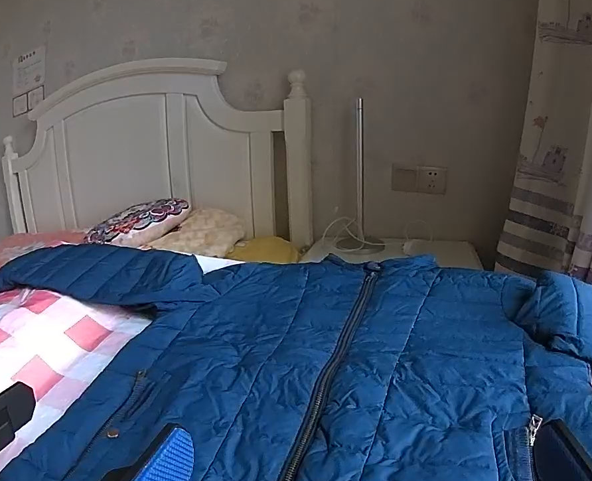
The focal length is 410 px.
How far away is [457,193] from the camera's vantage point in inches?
50.48

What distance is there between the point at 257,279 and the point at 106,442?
1.255ft

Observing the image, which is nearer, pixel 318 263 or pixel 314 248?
pixel 318 263

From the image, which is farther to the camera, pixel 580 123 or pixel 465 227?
pixel 465 227

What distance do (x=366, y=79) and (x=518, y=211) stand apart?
646 millimetres

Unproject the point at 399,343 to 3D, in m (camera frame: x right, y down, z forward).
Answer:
(0.123, 0.122, 0.472)

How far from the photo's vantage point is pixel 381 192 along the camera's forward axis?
4.445 feet

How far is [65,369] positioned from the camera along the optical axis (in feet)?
1.59

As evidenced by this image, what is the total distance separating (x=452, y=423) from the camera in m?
0.33

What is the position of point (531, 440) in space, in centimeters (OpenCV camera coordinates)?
(20.8, 17.4, 29.3)

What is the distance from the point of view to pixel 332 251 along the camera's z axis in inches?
49.82

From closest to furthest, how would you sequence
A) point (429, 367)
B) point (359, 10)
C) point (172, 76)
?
point (429, 367)
point (359, 10)
point (172, 76)

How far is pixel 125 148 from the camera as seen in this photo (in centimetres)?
156.8

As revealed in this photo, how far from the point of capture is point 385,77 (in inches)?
49.28

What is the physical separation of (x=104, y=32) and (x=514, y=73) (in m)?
1.61

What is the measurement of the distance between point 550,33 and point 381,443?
1.08 metres

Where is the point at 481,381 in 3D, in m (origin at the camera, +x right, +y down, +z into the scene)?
(0.188, 0.141, 0.374)

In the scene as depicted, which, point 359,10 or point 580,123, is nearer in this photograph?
point 580,123

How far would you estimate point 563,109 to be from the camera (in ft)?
2.71

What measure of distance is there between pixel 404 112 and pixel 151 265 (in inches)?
37.16

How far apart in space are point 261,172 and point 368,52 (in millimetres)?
539

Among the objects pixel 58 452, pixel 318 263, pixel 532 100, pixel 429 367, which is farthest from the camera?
pixel 532 100

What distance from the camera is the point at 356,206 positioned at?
4.523 feet
